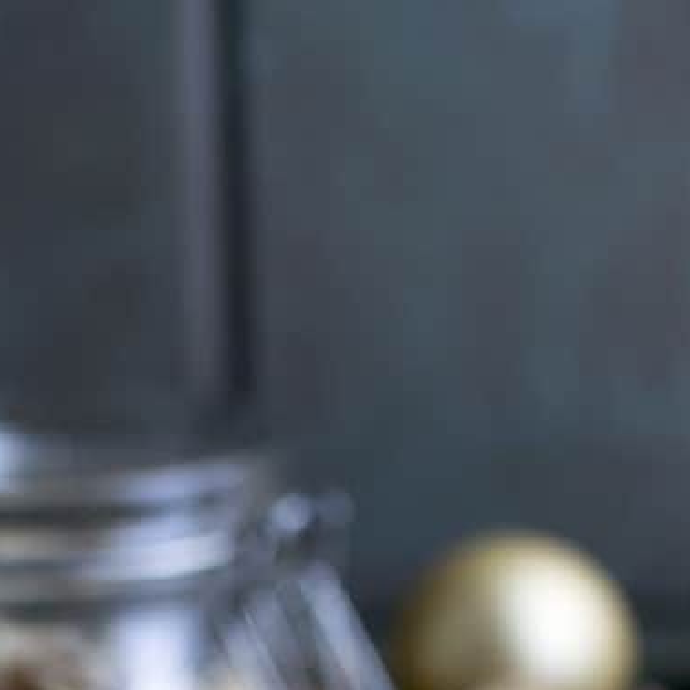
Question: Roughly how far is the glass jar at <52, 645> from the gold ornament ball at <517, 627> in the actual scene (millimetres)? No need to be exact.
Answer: 126 millimeters

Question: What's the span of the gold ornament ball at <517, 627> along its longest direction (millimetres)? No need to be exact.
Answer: 47 millimeters

